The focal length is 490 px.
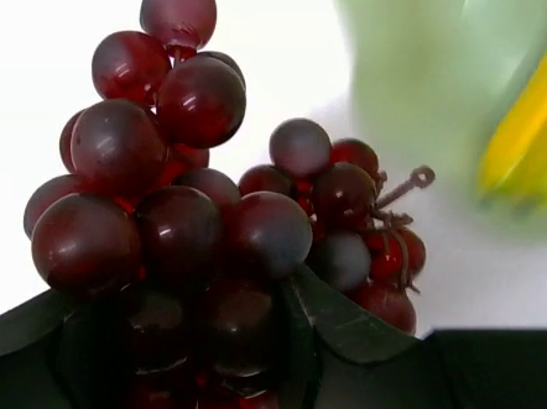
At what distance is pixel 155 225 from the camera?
0.104m

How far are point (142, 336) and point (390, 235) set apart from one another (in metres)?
0.090

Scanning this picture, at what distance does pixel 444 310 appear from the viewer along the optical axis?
301mm

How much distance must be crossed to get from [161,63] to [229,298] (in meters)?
0.061

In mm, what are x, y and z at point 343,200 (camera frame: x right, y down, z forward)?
(21, -1, 152)

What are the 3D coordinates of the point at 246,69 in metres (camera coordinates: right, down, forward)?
(-0.017, -0.083, 0.299)

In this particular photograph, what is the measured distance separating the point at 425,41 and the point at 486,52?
35 mm

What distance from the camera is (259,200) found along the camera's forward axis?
0.379 feet

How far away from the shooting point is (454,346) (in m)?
0.037

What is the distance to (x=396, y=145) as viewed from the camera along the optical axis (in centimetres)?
28.7

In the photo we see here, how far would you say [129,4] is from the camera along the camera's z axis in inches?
12.09

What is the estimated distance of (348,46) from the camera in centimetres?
28.5

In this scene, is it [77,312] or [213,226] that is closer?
[77,312]

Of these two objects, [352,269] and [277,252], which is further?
[352,269]

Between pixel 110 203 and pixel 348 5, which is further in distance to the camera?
pixel 348 5

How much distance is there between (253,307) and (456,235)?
0.704ft

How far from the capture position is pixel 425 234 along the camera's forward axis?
29.5 cm

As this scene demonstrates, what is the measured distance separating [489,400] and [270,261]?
3.11 inches

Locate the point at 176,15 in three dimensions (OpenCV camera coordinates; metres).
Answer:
(-0.025, -0.048, 0.121)

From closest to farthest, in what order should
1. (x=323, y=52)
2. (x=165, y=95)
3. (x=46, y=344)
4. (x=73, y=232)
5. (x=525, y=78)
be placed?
(x=46, y=344), (x=73, y=232), (x=165, y=95), (x=525, y=78), (x=323, y=52)

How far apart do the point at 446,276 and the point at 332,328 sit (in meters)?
0.234

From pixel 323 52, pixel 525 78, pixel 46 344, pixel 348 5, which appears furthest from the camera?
pixel 323 52

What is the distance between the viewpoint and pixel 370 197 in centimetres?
15.7
